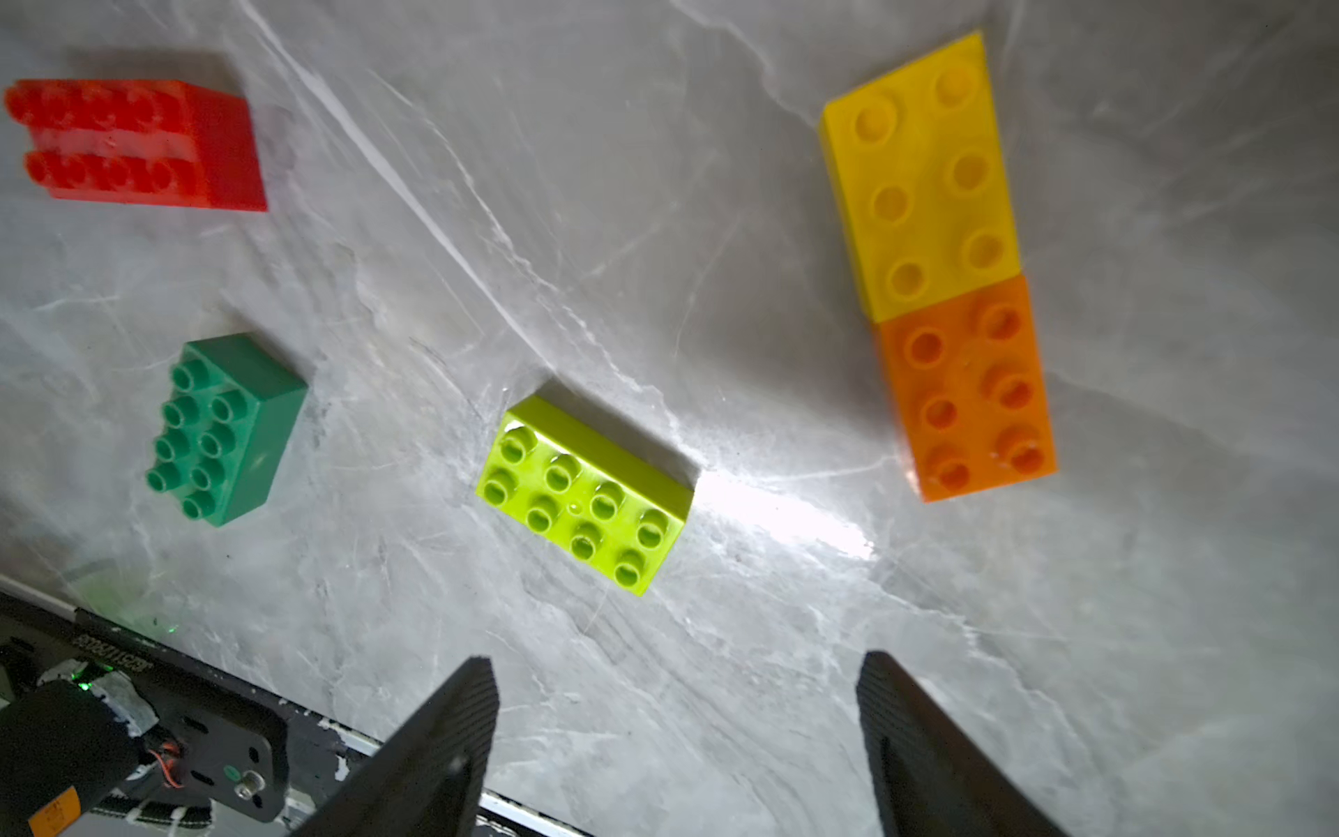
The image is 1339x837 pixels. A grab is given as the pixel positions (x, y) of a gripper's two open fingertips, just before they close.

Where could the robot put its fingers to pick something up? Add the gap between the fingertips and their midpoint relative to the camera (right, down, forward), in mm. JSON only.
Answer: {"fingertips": [[492, 423], [685, 556]], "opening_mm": 79, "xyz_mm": [-26, 23, 162]}

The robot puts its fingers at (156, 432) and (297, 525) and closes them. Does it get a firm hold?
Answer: Yes

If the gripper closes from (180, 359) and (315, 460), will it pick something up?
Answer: Yes

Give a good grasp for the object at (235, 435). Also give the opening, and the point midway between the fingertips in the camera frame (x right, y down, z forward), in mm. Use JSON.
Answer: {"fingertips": [[165, 316], [328, 480]], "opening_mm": 81, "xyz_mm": [-159, -6, 179]}

